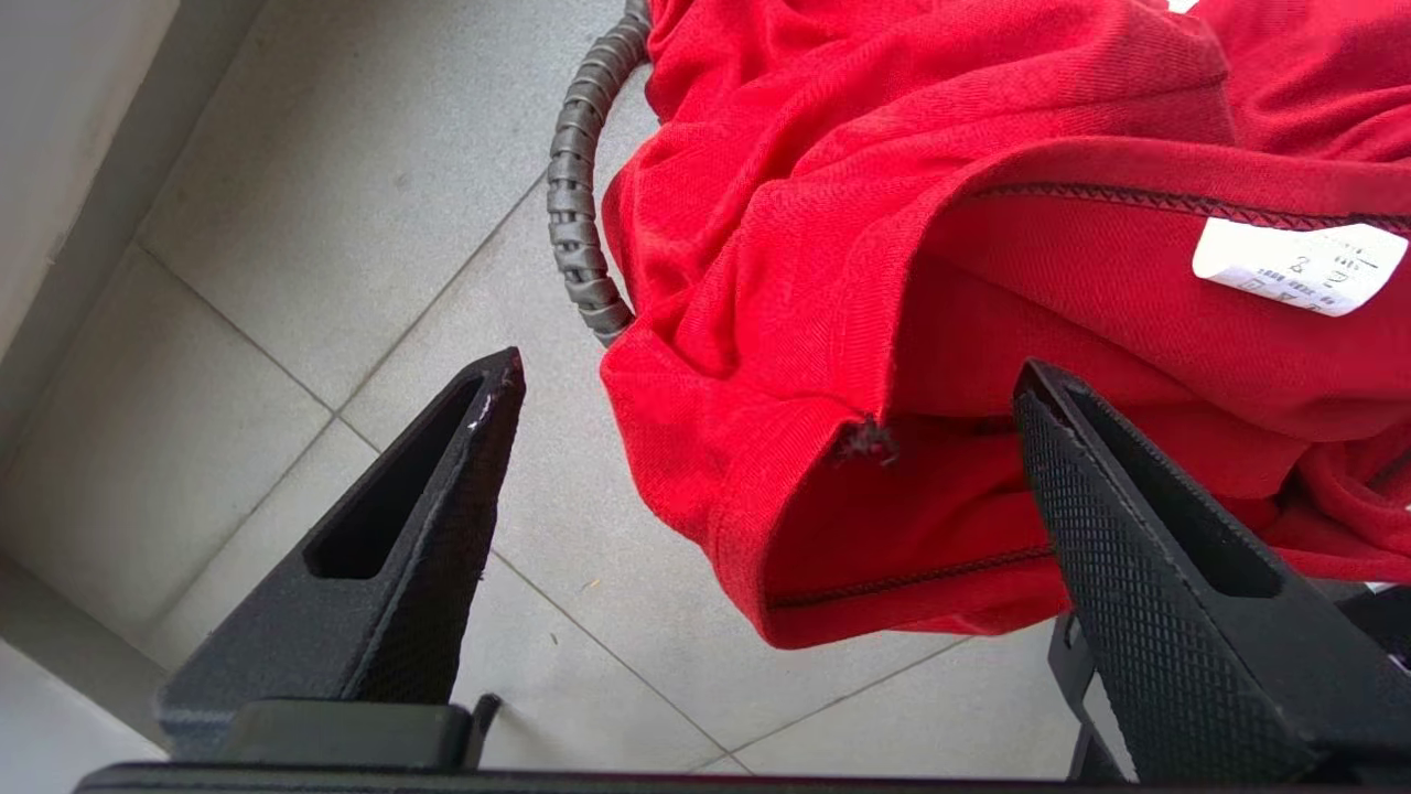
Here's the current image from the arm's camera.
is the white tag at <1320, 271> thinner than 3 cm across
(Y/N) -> Y.
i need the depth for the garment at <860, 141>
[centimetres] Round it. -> The garment at <860, 141> sits about 14 cm away.
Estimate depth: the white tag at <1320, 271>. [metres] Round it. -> The camera is 0.12 m from the white tag at <1320, 271>.
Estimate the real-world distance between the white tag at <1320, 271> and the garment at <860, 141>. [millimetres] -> 81 mm or so.
